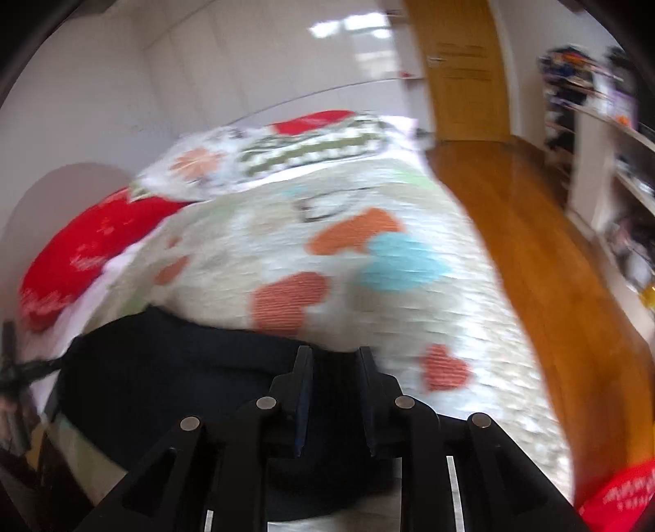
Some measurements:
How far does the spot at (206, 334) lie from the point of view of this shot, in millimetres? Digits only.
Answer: 242
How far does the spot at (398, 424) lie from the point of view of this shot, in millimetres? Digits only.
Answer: 72
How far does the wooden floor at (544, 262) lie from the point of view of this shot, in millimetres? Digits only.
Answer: 824
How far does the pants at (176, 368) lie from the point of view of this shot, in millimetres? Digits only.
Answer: 219
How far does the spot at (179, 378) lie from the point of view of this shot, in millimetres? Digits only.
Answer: 211
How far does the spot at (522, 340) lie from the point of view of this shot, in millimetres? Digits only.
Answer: 202
